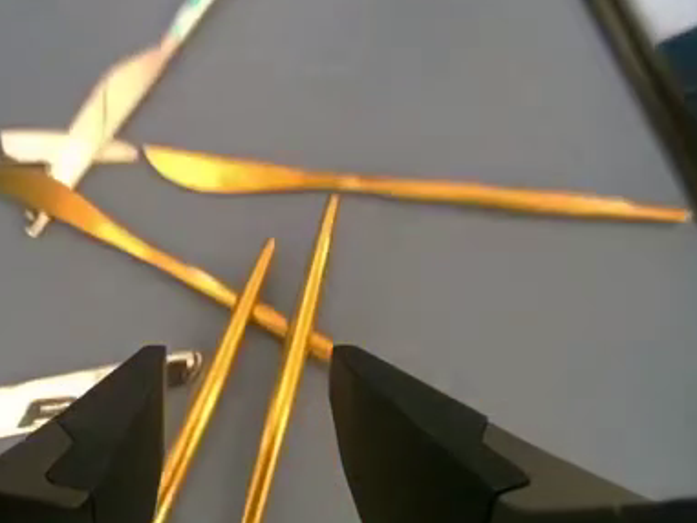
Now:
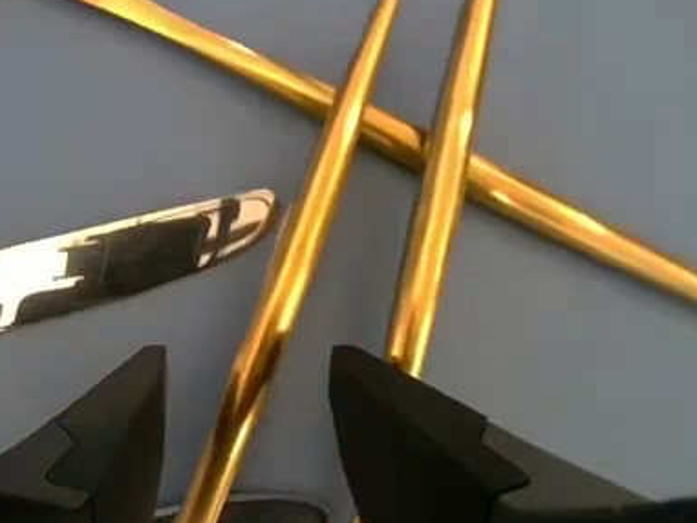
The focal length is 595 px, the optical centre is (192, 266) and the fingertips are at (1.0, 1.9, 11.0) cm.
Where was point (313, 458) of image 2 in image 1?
[211, 516]
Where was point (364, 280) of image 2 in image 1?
[248, 408]
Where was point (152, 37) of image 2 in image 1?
[134, 259]
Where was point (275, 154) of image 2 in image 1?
[201, 331]
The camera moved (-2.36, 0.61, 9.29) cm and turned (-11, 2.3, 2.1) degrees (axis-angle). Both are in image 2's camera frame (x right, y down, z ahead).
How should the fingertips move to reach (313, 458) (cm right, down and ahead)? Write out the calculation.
Match in image 1: (211, 516)
Lens distortion: small
Without the rotation = (211, 516) rotated by (11, -2.3, -2.1) degrees = (193, 390)
Parallax in x = 193 - 313 = -120 px
Pixels from centre = 193 - 192 = 1 px
Depth = (focal length × move right - pixels from centre × move ahead) / parallax = (595 × (-2.36) - 1 × 9.29) / (-120) = (-1404.2 - 9.29) / (-120) = -1413.49 / (-120) = 11.8 cm
Right of the camera = (x - centre x) × depth / focal length = (313 - 192) × 11.8 / 595 = 2.4 cm
Down from the camera = (y - centre y) × depth / focal length = (458 - 266) × 11.8 / 595 = 3.8 cm
Offset = (right, down, depth) - fingertips = (2.4, 3.8, 11.8) - (1.0, 1.9, 11.0) = (1.4, 1.9, 0.8) cm
Would the fingertips close on that exact spot? no
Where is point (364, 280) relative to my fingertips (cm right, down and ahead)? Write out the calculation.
Match in image 1: (248, 408)
Lens distortion: small
Without the rotation = (248, 408) rotated by (11, -2.3, -2.1) degrees = (226, 289)
Parallax in x = 226 - 364 = -138 px
Pixels from centre = 226 - 192 = 34 px
Depth = (focal length × move right - pixels from centre × move ahead) / parallax = (595 × (-2.36) - 34 × 9.29) / (-138) = (-1404.2 - 315.86) / (-138) = -1720.06 / (-138) = 12.5 cm
Right of the camera = (x - centre x) × depth / focal length = (364 - 192) × 12.5 / 595 = 3.6 cm
Down from the camera = (y - centre y) × depth / focal length = (280 - 266) × 12.5 / 595 = 0.3 cm
Offset = (right, down, depth) - fingertips = (3.6, 0.3, 12.5) - (1.0, 1.9, 11.0) = (2.6, -1.6, 1.5) cm
Would the fingertips close on that exact spot? no
